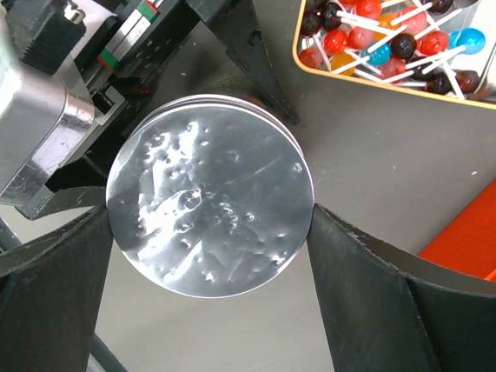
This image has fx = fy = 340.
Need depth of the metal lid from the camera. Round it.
Somewhere near 13 centimeters.
